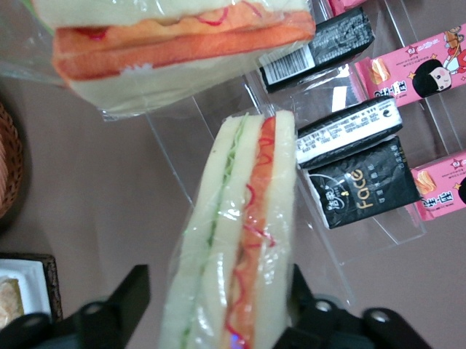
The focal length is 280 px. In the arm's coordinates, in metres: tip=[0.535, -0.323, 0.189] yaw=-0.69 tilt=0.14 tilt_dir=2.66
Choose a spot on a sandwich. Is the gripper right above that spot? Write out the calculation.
Sandwich: pixel (234, 269)
Spot straight below the gripper: (218, 271)
Error right in the picture ≈ 0.014 m
Error up in the picture ≈ 0.017 m
Picture right, in the arm's axes = (cos(yaw), sin(yaw)) = (cos(-0.69), sin(-0.69)) = (0.771, -0.637)
Picture up, in the arm's axes = (-sin(yaw), cos(yaw)) = (0.637, 0.771)
Move = error right × picture right + error up × picture up = 0.014 × (0.771, -0.637) + 0.017 × (0.637, 0.771) = (0.022, 0.004) m
New position = tip + move = (0.535, -0.323) + (0.022, 0.004) = (0.557, -0.319) m
Distance to move = √(0.022² + 0.004²) = 0.022 m
Lined up (within 0.02 m)? 0.022 ≥ 0.02, so no
